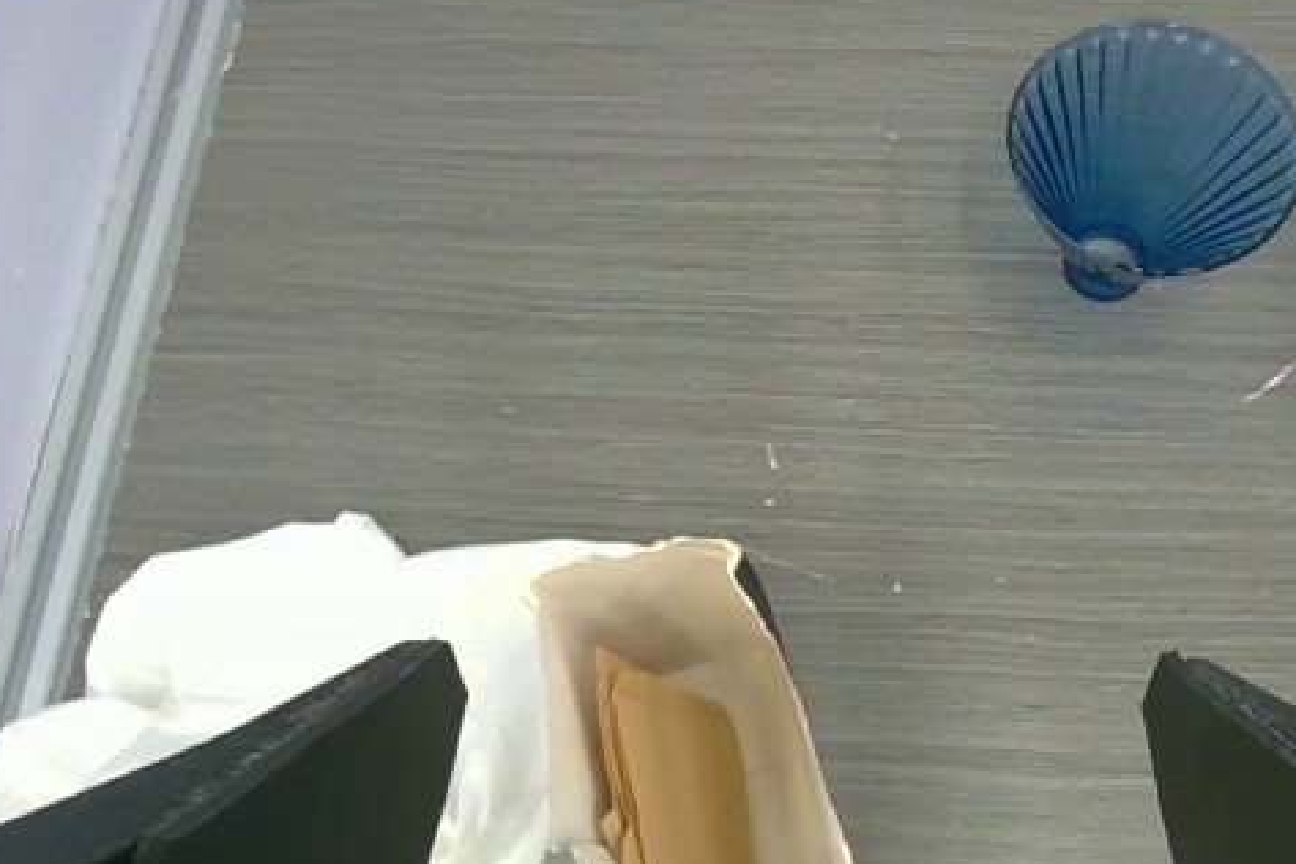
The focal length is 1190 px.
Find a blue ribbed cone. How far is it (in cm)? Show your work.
Pixel: (1157, 140)
Edge pixels: (1031, 210), (1278, 86)
Size in the image = sqrt((1278 - 1031)^2 + (210 - 86)^2) = 276 px
Physical size: about 8.9 cm
Depth = focal length * physical size / size in the image = 1190 * 8.9 / 276 = 38.4 cm
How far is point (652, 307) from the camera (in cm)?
45.2
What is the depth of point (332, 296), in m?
0.458
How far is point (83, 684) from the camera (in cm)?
42.9
